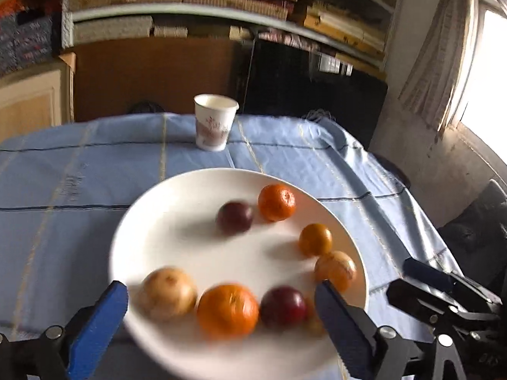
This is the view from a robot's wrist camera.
Taking the white paper cup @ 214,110 as the starting point, is the smooth dark maroon round fruit @ 282,305 up or down in the frame?
[1] down
[2] up
[1]

Quick one: the white paper cup narrower than 9 cm?
[1] No
[2] Yes
[2]

in the image, relative to the smooth dark maroon round fruit @ 282,305, is the wide white oval plate @ 169,226 left or right?
[1] left
[2] right
[1]

Destination is the smooth dark maroon round fruit @ 282,305. Moving the white paper cup there: closer to the camera or farther from the camera?
[1] farther
[2] closer
[2]

Judging by the image, which way, down or up, should the white paper cup go to reach the wide white oval plate @ 169,226?
[1] up
[2] down
[2]

